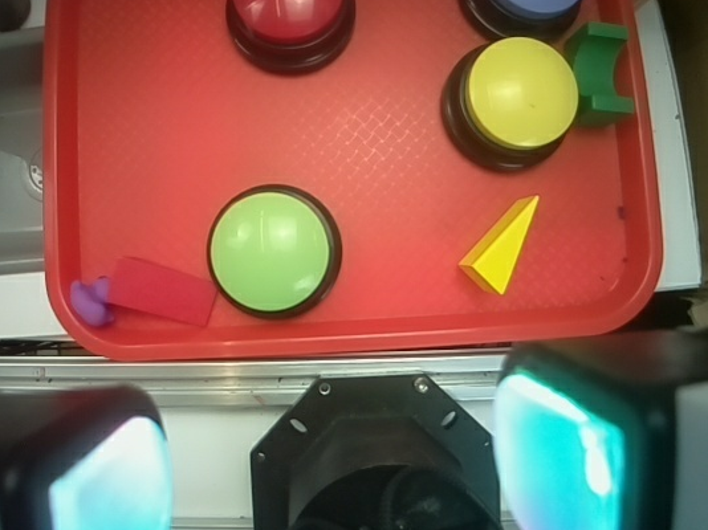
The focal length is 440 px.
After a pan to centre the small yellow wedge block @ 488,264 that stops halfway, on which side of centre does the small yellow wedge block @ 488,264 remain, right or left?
right

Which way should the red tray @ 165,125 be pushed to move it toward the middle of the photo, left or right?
right

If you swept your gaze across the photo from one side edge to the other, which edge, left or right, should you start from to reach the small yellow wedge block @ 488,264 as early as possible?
right

